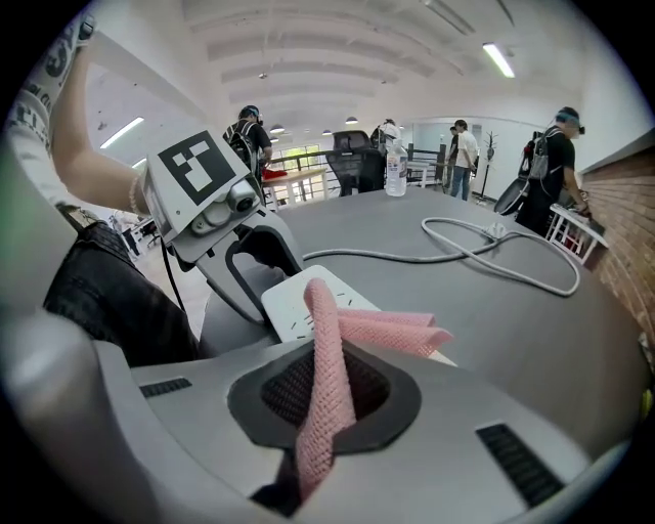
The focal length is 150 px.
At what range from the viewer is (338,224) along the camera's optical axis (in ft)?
1.194

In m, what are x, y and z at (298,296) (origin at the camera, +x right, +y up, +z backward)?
(-0.032, -0.037, -0.157)

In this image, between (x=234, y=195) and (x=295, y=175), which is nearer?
(x=234, y=195)

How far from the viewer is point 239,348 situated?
14.0cm

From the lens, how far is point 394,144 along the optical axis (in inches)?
17.46

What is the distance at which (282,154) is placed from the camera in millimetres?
4543

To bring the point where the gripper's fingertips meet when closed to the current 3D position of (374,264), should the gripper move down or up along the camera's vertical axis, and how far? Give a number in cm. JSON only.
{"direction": "up", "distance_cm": 4.7}

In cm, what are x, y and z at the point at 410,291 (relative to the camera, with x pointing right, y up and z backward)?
(10.3, -3.8, -18.1)

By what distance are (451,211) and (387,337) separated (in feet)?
1.544

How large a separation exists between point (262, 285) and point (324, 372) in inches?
7.06

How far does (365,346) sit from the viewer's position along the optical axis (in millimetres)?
93

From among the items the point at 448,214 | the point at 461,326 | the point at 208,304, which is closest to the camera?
the point at 461,326

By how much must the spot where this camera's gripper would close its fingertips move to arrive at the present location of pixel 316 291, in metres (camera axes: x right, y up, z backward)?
(-0.003, 0.030, -0.007)

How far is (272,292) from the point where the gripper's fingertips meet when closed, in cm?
8.4

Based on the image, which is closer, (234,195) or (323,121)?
(234,195)

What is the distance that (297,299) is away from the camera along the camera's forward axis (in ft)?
0.504

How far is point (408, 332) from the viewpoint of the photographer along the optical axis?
0.107 m

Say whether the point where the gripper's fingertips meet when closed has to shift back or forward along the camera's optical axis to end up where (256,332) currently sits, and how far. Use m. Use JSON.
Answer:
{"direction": "forward", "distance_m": 0.050}

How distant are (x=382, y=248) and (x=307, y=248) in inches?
5.40

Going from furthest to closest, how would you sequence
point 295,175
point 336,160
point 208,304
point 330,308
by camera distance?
1. point 295,175
2. point 336,160
3. point 208,304
4. point 330,308

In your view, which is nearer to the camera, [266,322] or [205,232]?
[205,232]

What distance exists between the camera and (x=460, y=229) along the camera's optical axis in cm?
29.2

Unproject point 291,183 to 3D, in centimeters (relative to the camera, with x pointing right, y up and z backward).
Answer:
(-38.8, 78.2, -144.3)

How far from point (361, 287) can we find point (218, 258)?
167 millimetres

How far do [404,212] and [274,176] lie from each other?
1940mm

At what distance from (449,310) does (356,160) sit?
1.413 m

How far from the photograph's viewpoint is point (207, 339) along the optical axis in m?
0.148
